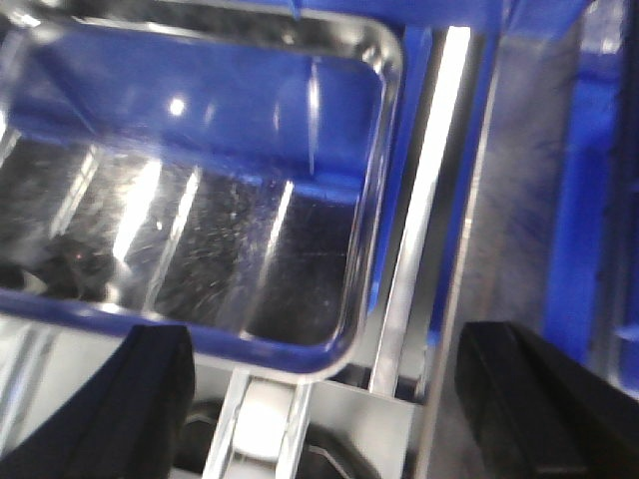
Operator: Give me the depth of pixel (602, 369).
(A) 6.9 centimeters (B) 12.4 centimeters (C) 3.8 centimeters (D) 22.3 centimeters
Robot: D
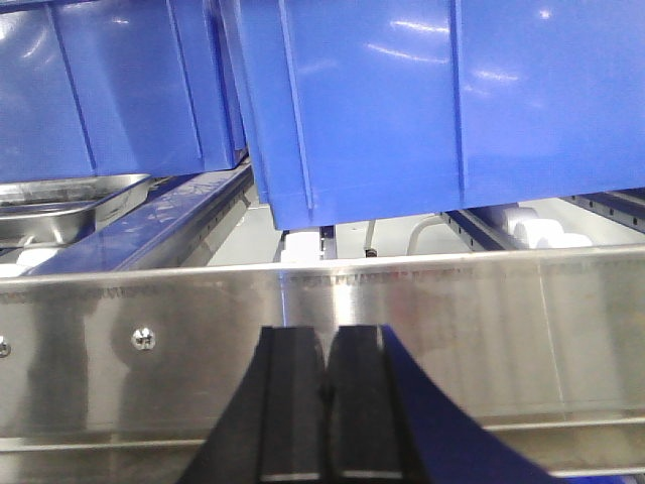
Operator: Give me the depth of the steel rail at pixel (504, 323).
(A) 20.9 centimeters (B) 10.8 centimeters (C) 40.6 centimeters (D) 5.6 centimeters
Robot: A
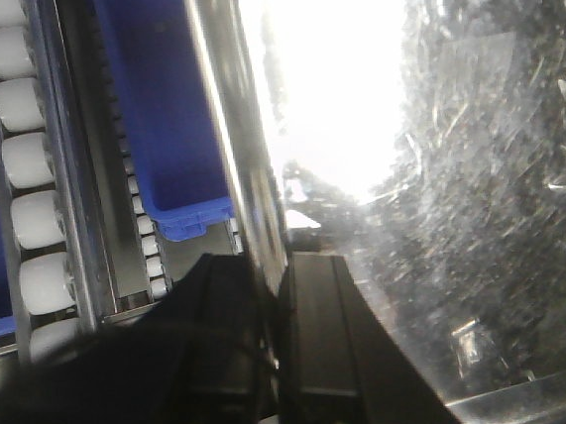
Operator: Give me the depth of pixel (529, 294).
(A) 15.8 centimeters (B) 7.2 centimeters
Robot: A
